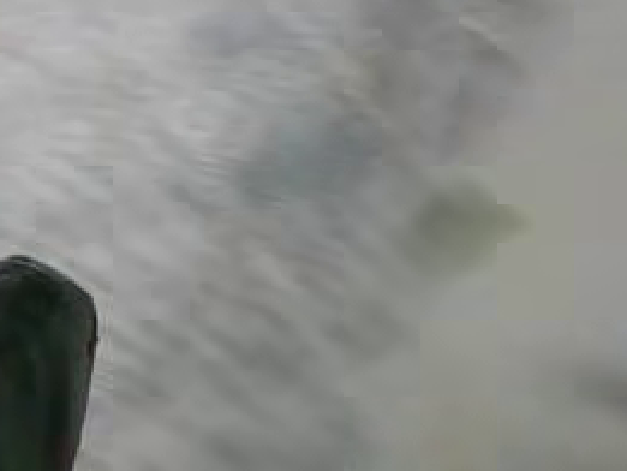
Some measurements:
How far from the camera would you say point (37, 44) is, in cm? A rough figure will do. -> about 55 cm
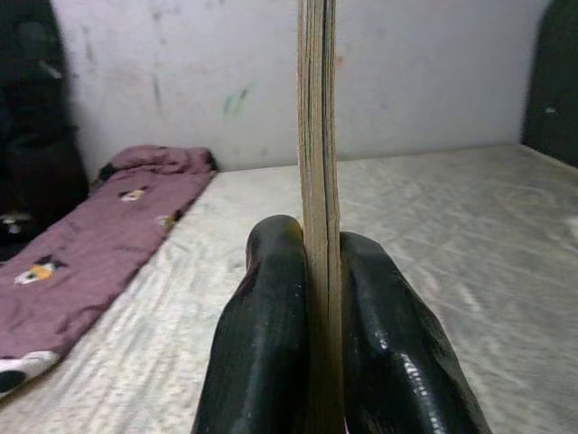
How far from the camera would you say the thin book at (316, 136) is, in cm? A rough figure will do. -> about 8 cm
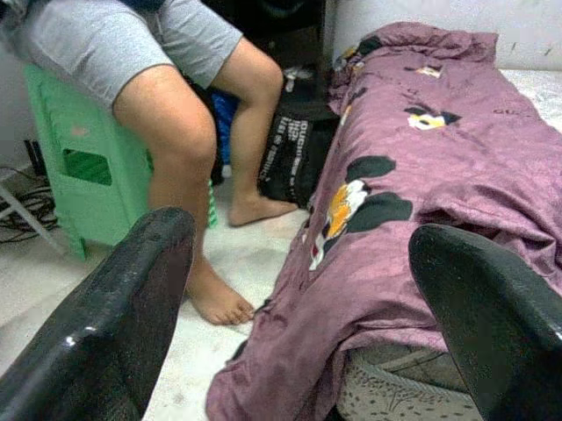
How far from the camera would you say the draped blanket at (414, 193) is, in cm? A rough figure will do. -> about 54 cm
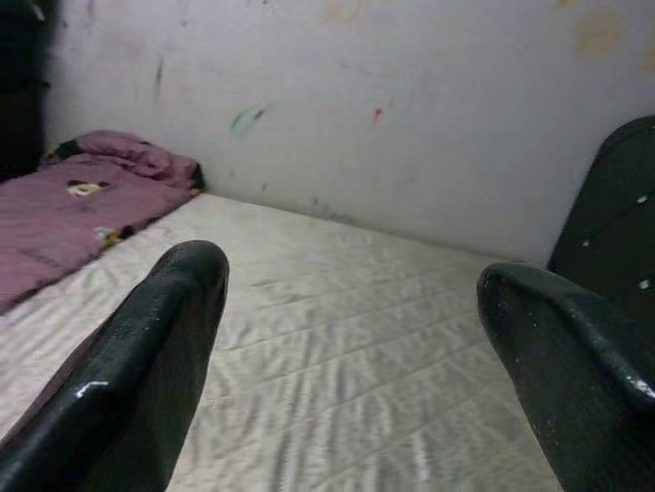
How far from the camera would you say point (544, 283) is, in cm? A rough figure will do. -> about 8 cm
